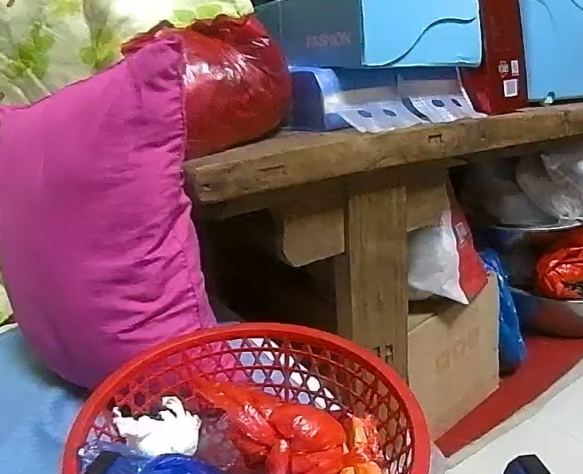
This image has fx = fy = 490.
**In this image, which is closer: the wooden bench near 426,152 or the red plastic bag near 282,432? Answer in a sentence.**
Between the wooden bench near 426,152 and the red plastic bag near 282,432, the one closer to the camera is the red plastic bag.

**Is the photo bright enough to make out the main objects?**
Yes, the scene is well lit, though it is darker underneath the wooden surface.

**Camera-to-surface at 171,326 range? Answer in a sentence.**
From the viewpoint of this photo, the surface at 171,326 is 42.9 centimetres away.

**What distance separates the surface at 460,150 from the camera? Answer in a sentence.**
From where the picture was taken, the surface at 460,150 is about 62.4 centimetres away.

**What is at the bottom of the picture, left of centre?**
It is a red plastic basket with open lattice sides, holding crumpled plastic bags.

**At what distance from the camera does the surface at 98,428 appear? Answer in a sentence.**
The surface at 98,428 sits 30.3 centimetres from the camera.

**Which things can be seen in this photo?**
There is a pink pillow, a red basket, plastic bags, a wooden bench, several boxes and some metal bowls.

